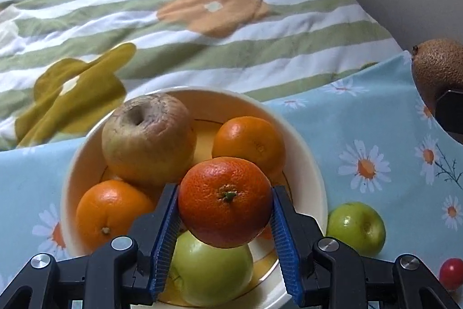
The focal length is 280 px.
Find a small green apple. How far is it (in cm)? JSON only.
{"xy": [357, 228], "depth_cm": 16.7}
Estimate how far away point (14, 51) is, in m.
0.573
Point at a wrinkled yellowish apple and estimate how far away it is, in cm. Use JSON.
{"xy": [149, 140], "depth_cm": 17.4}
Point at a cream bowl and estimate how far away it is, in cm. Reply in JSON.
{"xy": [299, 175], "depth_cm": 21.7}
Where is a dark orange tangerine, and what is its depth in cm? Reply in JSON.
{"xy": [226, 201], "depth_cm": 9.5}
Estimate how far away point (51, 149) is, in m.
0.238
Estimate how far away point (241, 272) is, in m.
0.149
